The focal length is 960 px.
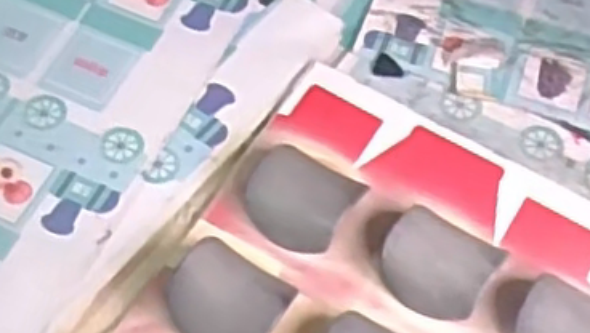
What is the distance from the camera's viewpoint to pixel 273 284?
80.1 centimetres

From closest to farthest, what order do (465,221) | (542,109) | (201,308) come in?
(201,308) → (465,221) → (542,109)

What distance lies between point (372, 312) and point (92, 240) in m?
0.26

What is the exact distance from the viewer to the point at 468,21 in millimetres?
1036

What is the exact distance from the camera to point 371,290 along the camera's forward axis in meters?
0.84

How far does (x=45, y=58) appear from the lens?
967 millimetres

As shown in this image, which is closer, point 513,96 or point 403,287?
point 403,287

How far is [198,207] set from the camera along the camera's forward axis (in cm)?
87.9

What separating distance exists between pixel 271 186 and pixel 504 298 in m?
0.22

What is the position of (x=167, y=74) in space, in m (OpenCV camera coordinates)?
(-0.127, -0.092, 0.958)

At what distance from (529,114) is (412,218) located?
202 millimetres

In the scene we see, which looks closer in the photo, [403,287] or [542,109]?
[403,287]

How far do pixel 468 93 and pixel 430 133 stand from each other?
0.239 feet

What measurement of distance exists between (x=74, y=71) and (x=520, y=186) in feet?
1.47

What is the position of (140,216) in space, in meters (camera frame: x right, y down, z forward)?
(-0.141, 0.046, 0.867)

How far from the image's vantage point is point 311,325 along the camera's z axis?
81.4cm

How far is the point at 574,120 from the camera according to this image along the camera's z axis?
973 millimetres

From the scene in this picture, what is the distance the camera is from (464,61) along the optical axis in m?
1.00

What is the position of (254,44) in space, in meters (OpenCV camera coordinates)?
(-0.042, -0.124, 0.983)

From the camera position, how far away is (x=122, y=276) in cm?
82.9

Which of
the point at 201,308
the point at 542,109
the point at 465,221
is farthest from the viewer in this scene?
the point at 542,109

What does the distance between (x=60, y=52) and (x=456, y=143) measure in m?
0.41

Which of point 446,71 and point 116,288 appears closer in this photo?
point 116,288
